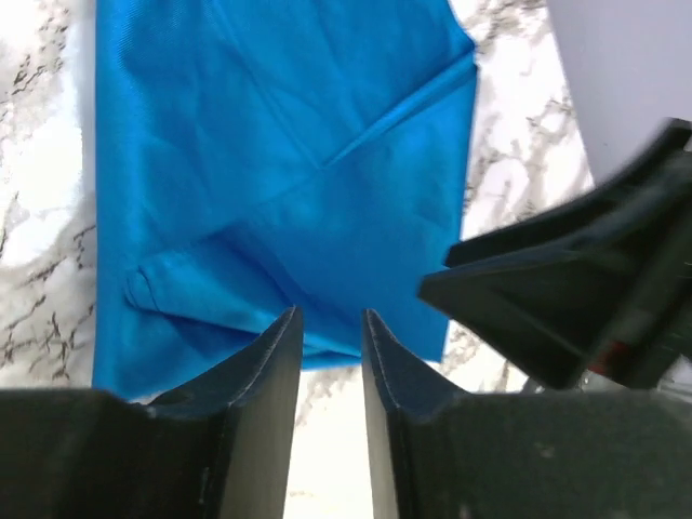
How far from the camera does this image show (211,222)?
0.627ft

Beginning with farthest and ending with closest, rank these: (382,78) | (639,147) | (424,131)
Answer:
(639,147) → (424,131) → (382,78)

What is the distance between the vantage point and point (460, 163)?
12.55 inches

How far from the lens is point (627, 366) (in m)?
0.165

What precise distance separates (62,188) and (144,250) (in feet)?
0.134

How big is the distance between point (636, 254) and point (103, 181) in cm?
19.3

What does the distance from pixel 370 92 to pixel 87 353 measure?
204 mm

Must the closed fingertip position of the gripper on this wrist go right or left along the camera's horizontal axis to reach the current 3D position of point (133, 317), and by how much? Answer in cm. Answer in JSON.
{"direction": "left", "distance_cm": 7.4}

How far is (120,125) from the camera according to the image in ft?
0.505

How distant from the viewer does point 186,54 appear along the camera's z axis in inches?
7.22

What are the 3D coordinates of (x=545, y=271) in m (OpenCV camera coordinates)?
(0.079, 0.003, 0.169)

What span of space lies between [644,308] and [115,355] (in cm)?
19.4

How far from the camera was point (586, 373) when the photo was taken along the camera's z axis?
0.166 m

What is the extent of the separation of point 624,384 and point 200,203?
19.0cm

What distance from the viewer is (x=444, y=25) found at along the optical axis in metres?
0.295

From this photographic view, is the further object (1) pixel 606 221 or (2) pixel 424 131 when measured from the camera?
(2) pixel 424 131

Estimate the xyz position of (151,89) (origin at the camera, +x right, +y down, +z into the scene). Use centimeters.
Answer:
(-7.6, -6.8, 16.2)

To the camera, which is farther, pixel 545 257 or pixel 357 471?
pixel 357 471

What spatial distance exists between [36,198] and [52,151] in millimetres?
19

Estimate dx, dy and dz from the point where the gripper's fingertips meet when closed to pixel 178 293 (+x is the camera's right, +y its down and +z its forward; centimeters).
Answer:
(-6.2, -0.7, 2.1)

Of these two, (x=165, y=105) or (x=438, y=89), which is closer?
(x=165, y=105)

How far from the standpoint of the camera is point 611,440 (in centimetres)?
3.2

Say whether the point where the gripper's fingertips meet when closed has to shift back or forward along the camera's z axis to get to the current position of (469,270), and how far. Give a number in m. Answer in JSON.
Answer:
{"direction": "forward", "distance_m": 0.041}

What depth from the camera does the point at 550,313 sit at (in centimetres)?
17.3

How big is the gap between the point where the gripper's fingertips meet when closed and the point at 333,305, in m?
0.092

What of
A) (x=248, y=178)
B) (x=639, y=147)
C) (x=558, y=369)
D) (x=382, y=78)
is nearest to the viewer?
(x=558, y=369)

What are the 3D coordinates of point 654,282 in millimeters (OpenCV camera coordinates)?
(105, 6, 144)
